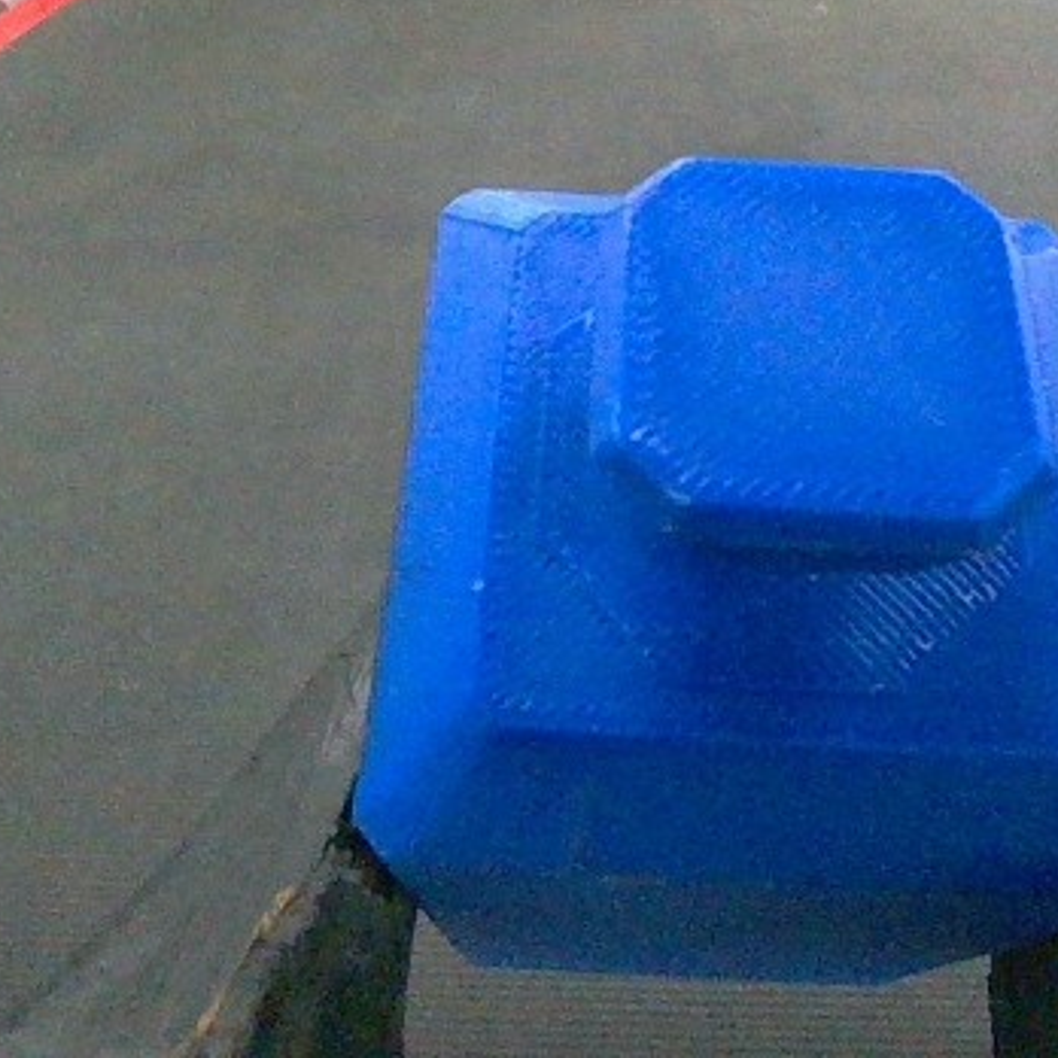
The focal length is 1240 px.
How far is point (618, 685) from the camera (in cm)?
6.4
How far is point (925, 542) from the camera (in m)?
0.060
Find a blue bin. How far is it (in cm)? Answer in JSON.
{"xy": [761, 679], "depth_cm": 6.4}
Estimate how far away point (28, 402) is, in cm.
50.0
